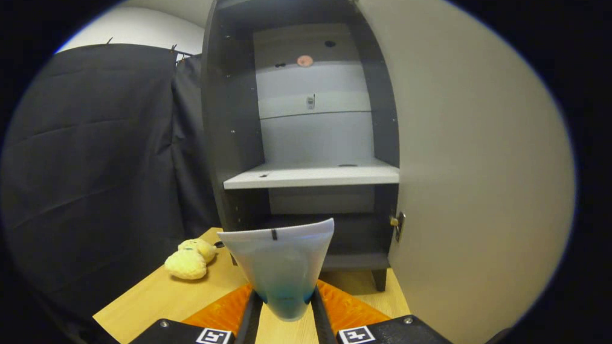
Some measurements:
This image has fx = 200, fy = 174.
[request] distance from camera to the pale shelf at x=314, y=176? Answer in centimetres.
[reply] About 34 cm
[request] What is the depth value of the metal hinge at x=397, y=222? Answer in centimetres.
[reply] About 32 cm
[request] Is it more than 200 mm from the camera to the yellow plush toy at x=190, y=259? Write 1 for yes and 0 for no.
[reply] 1
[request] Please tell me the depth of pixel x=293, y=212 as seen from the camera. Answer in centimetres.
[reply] About 59 cm
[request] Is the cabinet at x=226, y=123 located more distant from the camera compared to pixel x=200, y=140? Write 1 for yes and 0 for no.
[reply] 0
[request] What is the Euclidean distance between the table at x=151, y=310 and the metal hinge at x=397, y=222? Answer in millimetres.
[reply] About 643 mm
